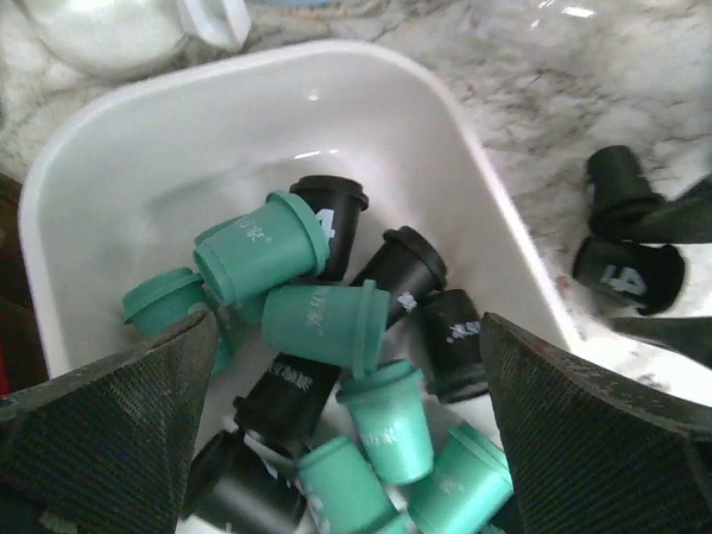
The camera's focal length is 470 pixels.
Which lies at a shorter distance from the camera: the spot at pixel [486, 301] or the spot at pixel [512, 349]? The spot at pixel [512, 349].
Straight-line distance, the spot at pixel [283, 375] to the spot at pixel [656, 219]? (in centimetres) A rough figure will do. 17 cm.
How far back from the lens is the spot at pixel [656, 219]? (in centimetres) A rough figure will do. 20 cm.
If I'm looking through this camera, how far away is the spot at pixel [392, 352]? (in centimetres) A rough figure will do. 21 cm.
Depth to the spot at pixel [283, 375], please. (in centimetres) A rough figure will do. 18 cm.
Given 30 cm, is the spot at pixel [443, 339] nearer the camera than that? Yes.
